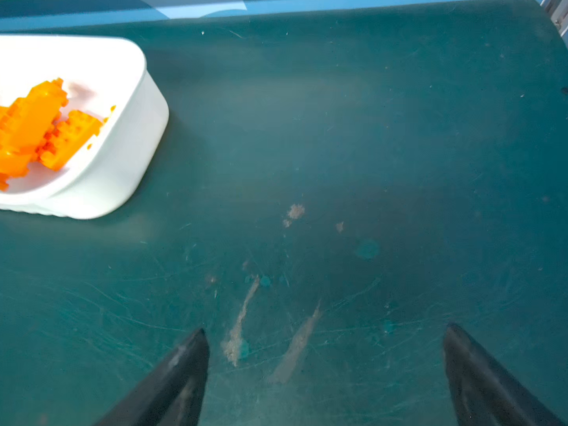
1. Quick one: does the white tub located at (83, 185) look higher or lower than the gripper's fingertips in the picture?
higher
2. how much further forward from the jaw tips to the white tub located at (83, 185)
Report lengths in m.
approximately 0.123 m
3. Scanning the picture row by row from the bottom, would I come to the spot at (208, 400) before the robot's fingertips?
yes
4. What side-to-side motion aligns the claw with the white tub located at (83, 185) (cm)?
left 18.0 cm
